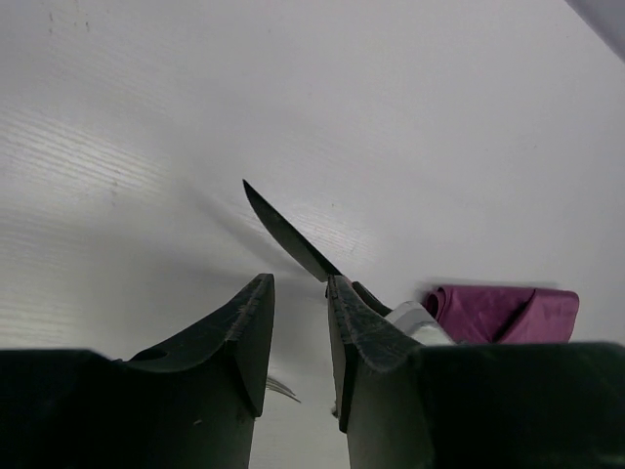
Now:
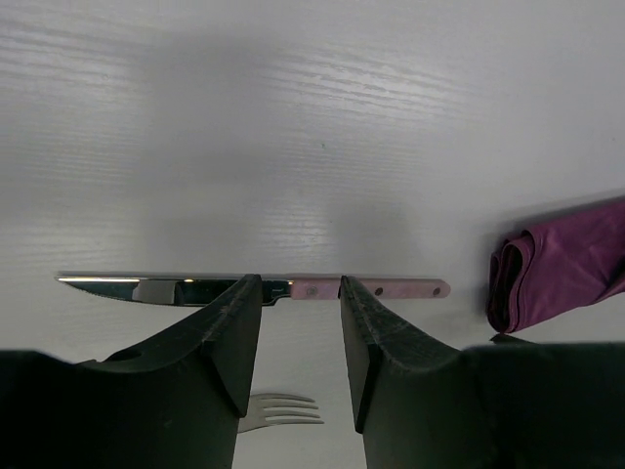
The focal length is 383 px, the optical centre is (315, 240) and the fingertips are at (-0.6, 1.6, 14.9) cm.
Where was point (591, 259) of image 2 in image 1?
[480, 322]
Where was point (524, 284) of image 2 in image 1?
[440, 325]
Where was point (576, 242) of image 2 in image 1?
[470, 305]
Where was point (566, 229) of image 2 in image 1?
[464, 293]
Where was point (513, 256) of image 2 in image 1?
[432, 302]
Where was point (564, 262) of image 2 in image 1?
[464, 318]
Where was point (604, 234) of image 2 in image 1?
[486, 305]
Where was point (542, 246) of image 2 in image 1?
[450, 300]
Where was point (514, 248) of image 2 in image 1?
[433, 296]
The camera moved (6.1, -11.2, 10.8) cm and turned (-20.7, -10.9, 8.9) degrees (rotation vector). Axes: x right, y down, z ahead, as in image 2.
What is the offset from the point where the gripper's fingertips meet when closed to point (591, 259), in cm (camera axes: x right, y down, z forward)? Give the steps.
Same point in image 1: (480, 322)
Lens distortion: small
Without the rotation = (480, 322) rotated by (20.7, 10.9, -8.9) degrees = (577, 148)
Disparity in y = 148 − 259 = -111 px
Pixels from centre = 148 − 240 = -92 px
Depth = (focal length × move down − pixels from centre × move ahead) / disparity = (383 × (-11.2) − (-92) × 10.8) / (-111) = (-4289.6 − (-993.6)) / (-111) = -3296 / (-111) = 29.7 cm
Right of the camera ≈ 21.7 cm
Down from the camera ≈ 1.5 cm
Offset = (right, down, depth) − fingertips = (21.7, 1.5, 29.7) − (-0.6, 1.6, 14.9) = (22.3, -0.1, 14.8) cm
If I closed now, would that point be between the fingertips? no
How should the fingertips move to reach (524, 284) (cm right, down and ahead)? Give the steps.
Same point in image 1: (440, 325)
Lens distortion: small
Without the rotation = (440, 325) rotated by (20.7, 10.9, -8.9) degrees = (528, 158)
Disparity in y = 158 − 284 = -126 px
Pixels from centre = 158 − 240 = -82 px
Depth = (focal length × move down − pixels from centre × move ahead) / disparity = (383 × (-11.2) − (-82) × 10.8) / (-126) = (-4289.6 − (-885.6)) / (-126) = -3404 / (-126) = 27.0 cm
Right of the camera ≈ 14.9 cm
Down from the camera ≈ 3.2 cm
Offset = (right, down, depth) − fingertips = (14.9, 3.2, 27.0) − (-0.6, 1.6, 14.9) = (15.5, 1.6, 12.1) cm
If I closed now, would that point be between the fingertips? no
